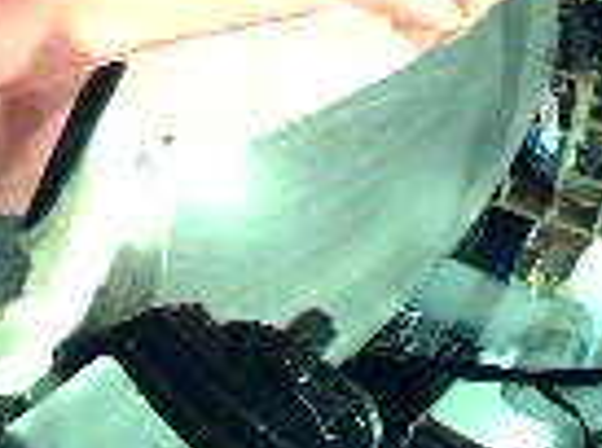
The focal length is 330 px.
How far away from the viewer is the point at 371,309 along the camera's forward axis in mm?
330

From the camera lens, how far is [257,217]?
6.39 inches

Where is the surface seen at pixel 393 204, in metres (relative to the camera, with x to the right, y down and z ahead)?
(0.067, -0.012, 0.254)

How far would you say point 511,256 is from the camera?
242.7 cm

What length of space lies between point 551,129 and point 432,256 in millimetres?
1654

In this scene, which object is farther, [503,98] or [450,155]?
[503,98]

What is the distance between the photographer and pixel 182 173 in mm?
123

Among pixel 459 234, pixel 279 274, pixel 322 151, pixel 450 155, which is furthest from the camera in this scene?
pixel 459 234

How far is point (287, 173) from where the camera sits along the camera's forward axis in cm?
16.1

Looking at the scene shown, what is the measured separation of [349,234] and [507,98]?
31.8cm

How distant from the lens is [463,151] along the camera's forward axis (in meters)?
0.32

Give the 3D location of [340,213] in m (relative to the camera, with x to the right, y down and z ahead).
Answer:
(0.023, -0.006, 0.208)

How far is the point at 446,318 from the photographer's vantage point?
0.51 meters

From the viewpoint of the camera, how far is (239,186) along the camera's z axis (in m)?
0.14

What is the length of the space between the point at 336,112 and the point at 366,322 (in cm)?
23.7

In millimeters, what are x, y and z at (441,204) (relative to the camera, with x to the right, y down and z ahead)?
(136, -11, 333)

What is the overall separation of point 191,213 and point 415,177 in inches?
7.24

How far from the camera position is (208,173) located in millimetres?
131

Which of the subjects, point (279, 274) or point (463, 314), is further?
point (463, 314)

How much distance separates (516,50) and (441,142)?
0.744 feet

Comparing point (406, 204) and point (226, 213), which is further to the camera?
point (406, 204)

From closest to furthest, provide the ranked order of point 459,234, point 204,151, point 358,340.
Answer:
point 204,151, point 358,340, point 459,234

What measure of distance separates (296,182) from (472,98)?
22.1 cm
